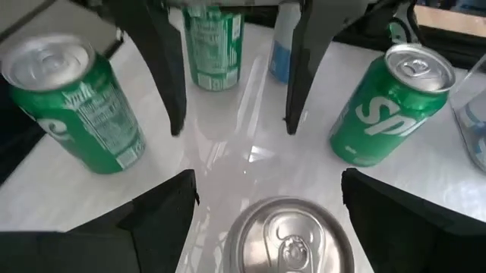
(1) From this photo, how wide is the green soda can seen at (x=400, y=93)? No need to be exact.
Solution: 61 mm
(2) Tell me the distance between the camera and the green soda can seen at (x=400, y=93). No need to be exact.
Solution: 187 mm
